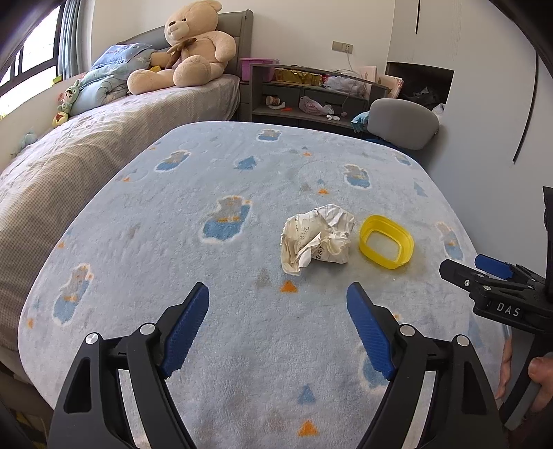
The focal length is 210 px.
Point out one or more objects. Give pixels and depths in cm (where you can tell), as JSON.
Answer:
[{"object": "yellow plastic lid", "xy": [386, 241], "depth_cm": 25.0}, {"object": "blue patterned blanket", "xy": [173, 263], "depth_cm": 20.4}, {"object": "grey shelf", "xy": [311, 93], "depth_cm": 124.3}, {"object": "large teddy bear", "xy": [188, 52]}, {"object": "grey-backed chair", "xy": [401, 123], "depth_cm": 70.4}]

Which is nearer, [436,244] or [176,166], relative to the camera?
[436,244]

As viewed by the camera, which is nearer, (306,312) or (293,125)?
(306,312)

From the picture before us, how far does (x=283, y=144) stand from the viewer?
0.42 metres

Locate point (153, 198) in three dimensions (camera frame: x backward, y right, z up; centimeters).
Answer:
(-27.4, -18.5, 5.6)

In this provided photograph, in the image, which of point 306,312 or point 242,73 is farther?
point 242,73

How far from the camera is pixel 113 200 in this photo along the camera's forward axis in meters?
0.27

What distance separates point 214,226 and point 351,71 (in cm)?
172.1

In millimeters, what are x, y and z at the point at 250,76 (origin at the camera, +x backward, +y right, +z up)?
(-937, -151, 889)

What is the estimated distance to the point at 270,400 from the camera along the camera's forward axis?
0.12 m

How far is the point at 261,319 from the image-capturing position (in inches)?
6.81

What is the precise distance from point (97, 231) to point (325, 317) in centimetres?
30.9

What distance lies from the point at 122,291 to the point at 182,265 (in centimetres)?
7.4

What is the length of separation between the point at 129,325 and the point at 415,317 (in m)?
0.28

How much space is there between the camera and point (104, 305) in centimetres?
15.6

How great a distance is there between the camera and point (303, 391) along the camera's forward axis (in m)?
0.13

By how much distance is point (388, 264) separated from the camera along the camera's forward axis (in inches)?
8.45

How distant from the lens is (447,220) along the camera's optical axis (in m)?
0.30
